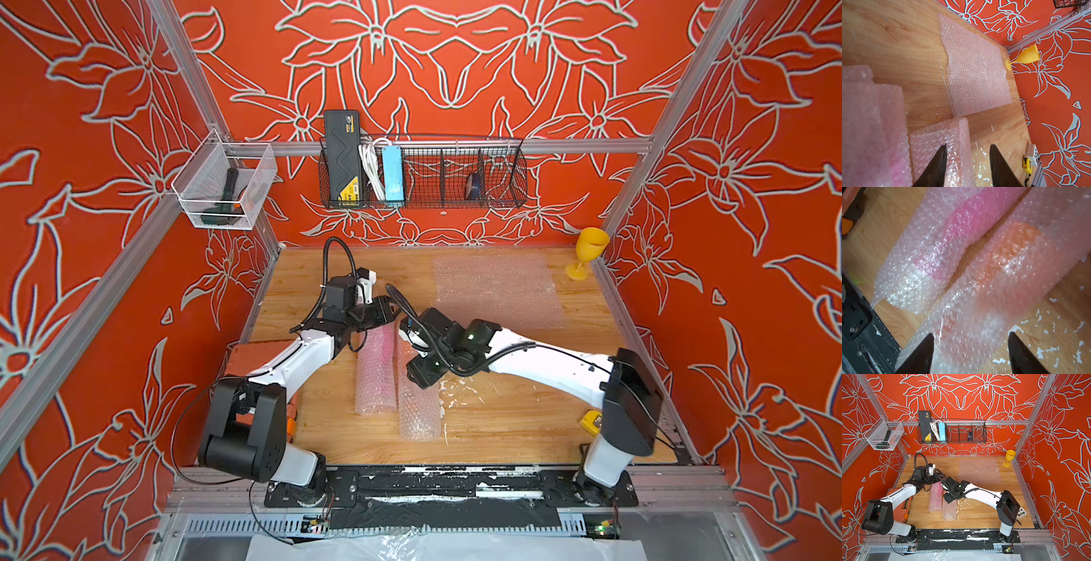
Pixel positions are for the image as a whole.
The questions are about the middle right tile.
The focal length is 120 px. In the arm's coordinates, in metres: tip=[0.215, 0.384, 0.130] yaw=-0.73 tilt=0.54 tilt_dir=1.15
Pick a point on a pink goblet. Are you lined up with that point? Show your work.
Pink goblet: pixel (965, 222)
Spot straight below the gripper: (984, 308)
Error right in the picture ~ -0.018 m
Error up in the picture ~ 0.111 m
Picture right, in the arm's axes = (cos(yaw), sin(yaw)) = (cos(-0.73), sin(-0.73)) = (0.745, -0.667)
Picture up, in the arm's axes = (-sin(yaw), cos(yaw)) = (0.667, 0.745)
Move = error right * picture right + error up * picture up = -0.018 * (0.745, -0.667) + 0.111 * (0.667, 0.745) = (0.061, 0.095) m
Target = tip + move = (0.215, 0.384) + (0.061, 0.095) = (0.276, 0.479) m
Distance to move = sqrt(0.061**2 + 0.095**2) = 0.113 m
Lined up (within 0.02 m)? 0.113 >= 0.02, so no
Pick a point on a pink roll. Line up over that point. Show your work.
Pink roll: pixel (924, 246)
Spot straight below the gripper: (984, 308)
Error right in the picture ~ -0.066 m
Error up in the picture ~ 0.082 m
Picture right, in the arm's axes = (cos(yaw), sin(yaw)) = (cos(-0.73), sin(-0.73)) = (0.745, -0.667)
Picture up, in the arm's axes = (-sin(yaw), cos(yaw)) = (0.667, 0.745)
Move = error right * picture right + error up * picture up = -0.066 * (0.745, -0.667) + 0.082 * (0.667, 0.745) = (0.006, 0.105) m
Target = tip + move = (0.215, 0.384) + (0.006, 0.105) = (0.221, 0.489) m
Distance to move = sqrt(0.006**2 + 0.105**2) = 0.105 m
Lined up already (within 0.02 m)? 0.105 >= 0.02, so no
